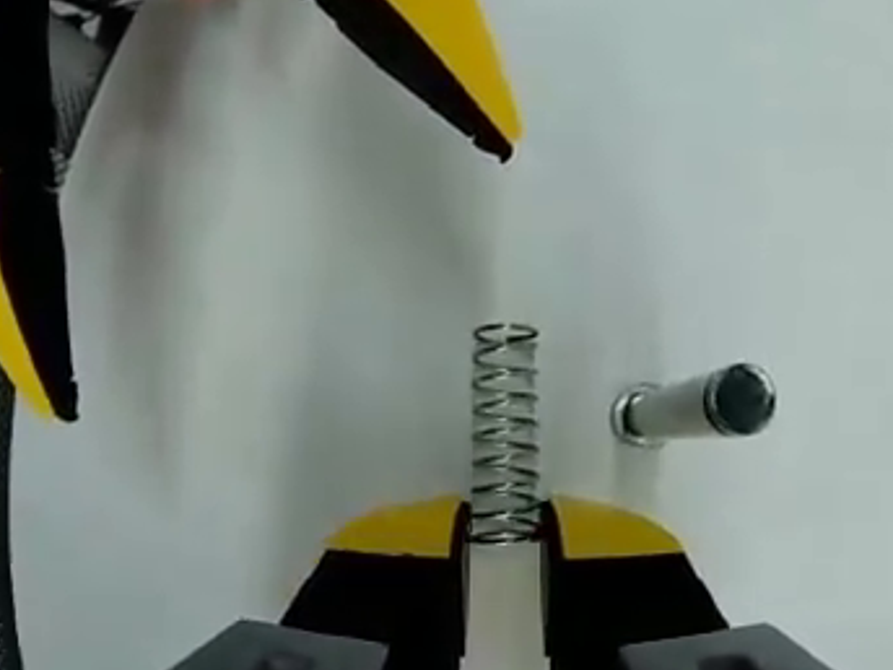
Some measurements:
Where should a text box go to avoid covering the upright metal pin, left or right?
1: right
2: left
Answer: 2
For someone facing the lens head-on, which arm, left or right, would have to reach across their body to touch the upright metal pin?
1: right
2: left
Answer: 1
